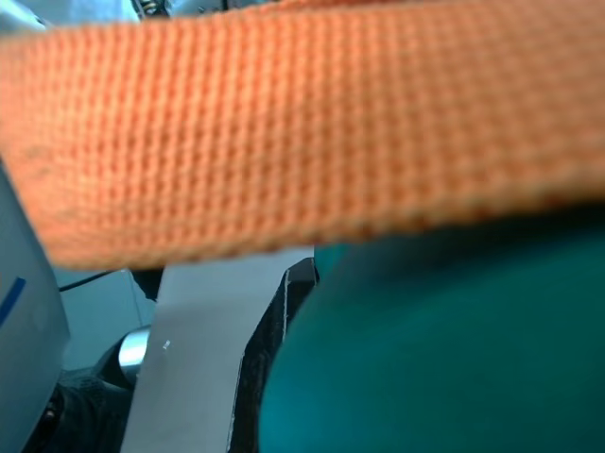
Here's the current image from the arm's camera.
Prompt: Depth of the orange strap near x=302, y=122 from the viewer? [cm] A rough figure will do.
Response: Roughly 5 centimeters.

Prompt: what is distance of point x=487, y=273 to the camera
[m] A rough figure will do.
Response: Roughly 0.05 meters.

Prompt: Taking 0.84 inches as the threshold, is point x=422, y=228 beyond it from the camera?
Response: Yes.

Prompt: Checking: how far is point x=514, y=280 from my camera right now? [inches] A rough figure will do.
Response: Roughly 2 inches.

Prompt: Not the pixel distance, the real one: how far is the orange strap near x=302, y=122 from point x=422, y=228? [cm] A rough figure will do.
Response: Roughly 2 centimeters.

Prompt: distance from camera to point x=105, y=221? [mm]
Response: Roughly 55 millimeters.

